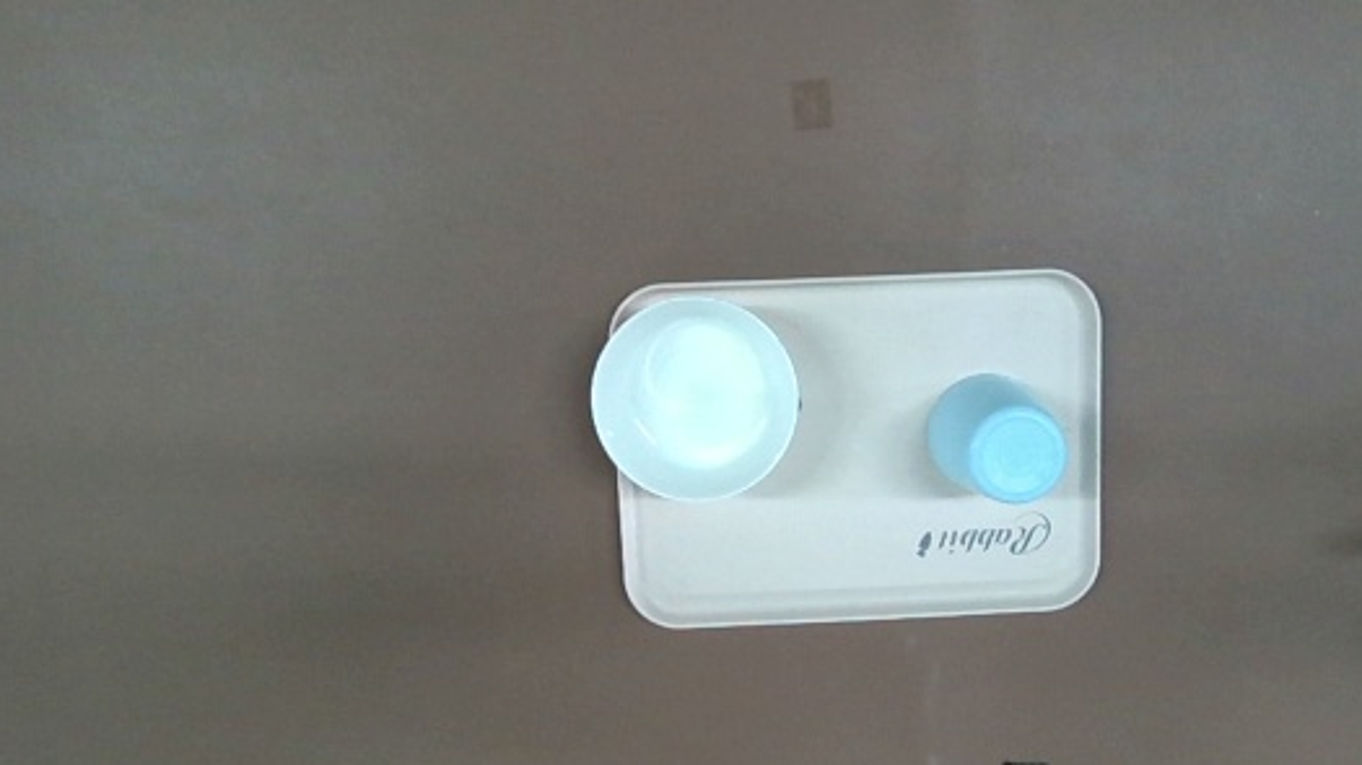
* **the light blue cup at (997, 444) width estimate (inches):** 2.5
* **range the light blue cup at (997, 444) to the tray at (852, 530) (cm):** 13.1
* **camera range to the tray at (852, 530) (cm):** 64.6
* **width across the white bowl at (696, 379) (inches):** 4.7
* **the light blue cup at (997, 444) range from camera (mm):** 555
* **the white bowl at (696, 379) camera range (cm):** 61.3
